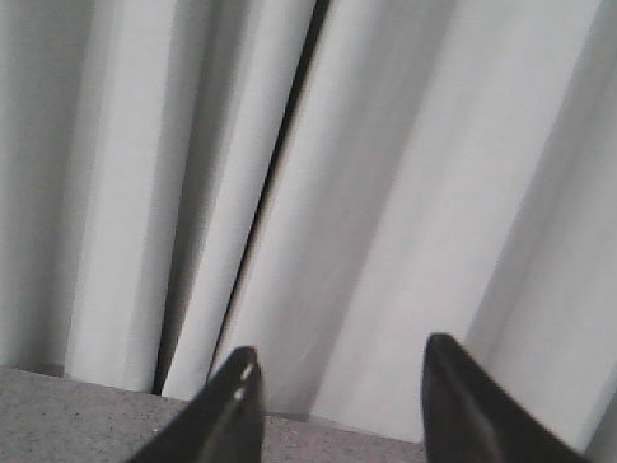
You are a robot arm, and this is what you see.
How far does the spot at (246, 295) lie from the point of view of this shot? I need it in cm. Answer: 60.0 cm
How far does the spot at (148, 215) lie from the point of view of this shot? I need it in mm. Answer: 560 mm
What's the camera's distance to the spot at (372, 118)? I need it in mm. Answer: 547 mm
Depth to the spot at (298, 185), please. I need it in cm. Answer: 55.1 cm
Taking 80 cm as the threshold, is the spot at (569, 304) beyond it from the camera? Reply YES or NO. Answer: NO
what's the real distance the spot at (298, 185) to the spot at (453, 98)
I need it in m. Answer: 0.155 m
